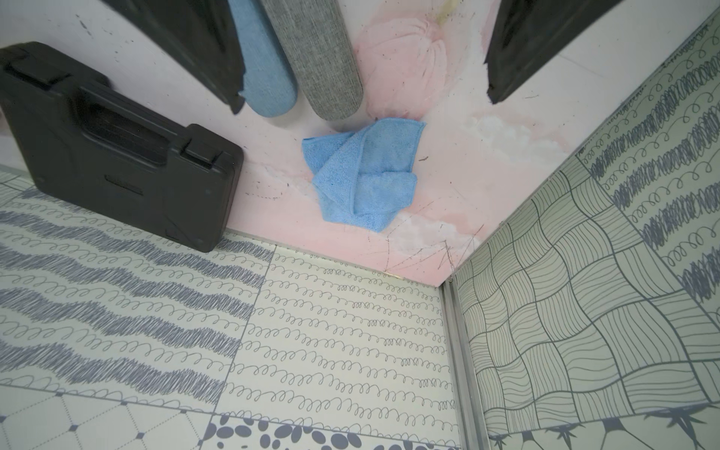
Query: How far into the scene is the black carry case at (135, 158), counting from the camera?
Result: Roughly 30.6 cm
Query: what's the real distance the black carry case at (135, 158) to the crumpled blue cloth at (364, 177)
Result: Roughly 28.2 cm
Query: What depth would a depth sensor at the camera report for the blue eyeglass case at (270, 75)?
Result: Roughly 26.1 cm
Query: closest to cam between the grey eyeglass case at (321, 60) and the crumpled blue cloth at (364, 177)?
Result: The grey eyeglass case
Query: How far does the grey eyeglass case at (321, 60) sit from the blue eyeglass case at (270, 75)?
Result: Roughly 5.7 cm
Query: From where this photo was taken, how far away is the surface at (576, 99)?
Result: Roughly 29.7 cm
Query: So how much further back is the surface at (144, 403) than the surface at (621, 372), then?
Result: Roughly 5.1 cm
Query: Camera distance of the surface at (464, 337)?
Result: Roughly 51.9 cm
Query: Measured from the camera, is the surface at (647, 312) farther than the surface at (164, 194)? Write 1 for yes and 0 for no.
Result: 0
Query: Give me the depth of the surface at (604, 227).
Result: Roughly 31.4 cm
